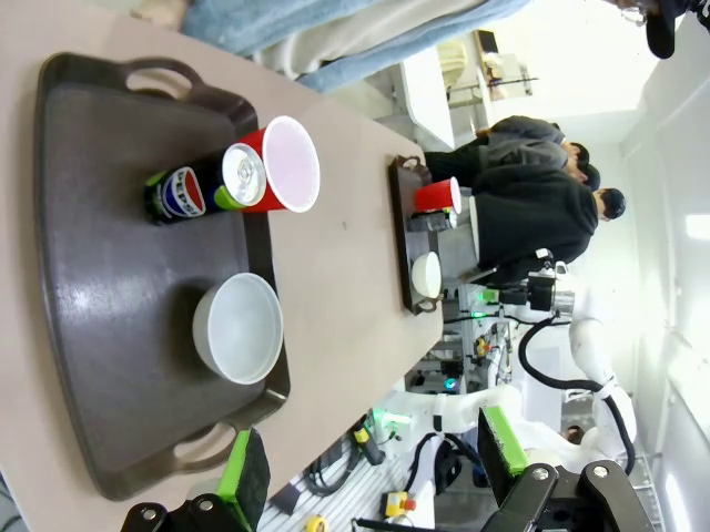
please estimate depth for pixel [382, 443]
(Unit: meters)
Roughly 1.063 m from the viewpoint.
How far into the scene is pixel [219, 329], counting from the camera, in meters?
Maybe 0.425 m.
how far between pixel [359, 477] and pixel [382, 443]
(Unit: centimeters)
They're about 11.8 cm apart.
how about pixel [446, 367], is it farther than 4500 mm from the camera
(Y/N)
N
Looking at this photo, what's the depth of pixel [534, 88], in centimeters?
378.5 cm, roughly.
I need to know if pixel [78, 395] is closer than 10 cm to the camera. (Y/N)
N
